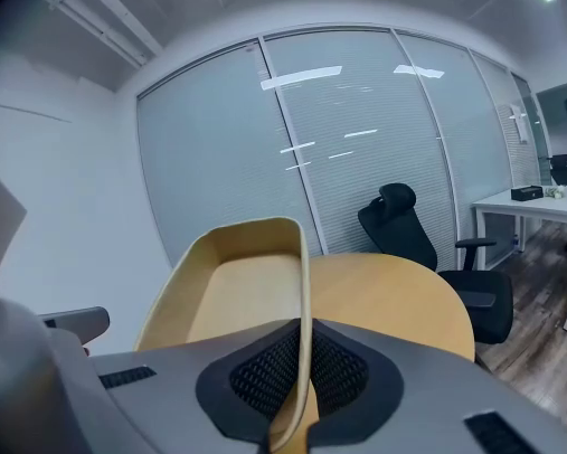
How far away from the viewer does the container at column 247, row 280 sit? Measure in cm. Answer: It's roughly 15.7 cm from the lens.
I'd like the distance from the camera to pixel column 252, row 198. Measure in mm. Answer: The depth is 1012 mm.
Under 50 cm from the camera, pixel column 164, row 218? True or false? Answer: false
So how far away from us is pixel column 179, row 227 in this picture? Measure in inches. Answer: Estimated at 42.5 in.
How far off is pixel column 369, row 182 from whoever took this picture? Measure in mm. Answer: I'd say 938 mm.
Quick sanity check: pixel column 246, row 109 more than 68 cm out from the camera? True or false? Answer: true
